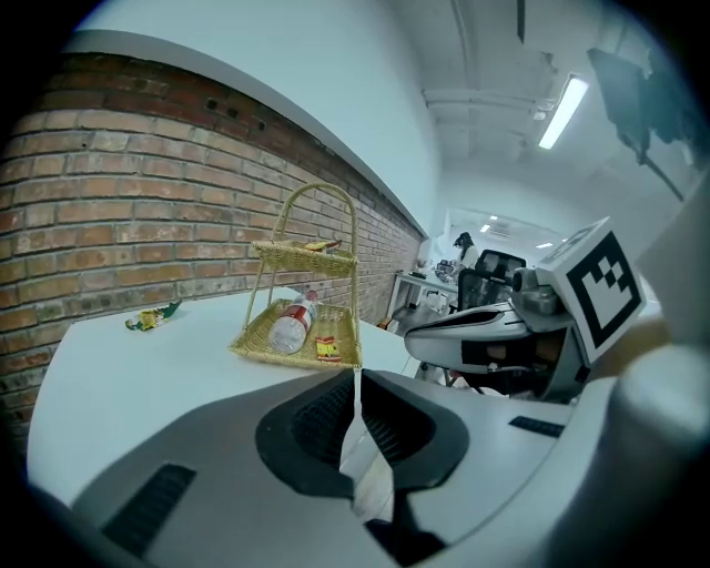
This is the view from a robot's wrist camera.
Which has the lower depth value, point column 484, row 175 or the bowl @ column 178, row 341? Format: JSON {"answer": null}
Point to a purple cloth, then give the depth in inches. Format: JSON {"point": null, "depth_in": null}
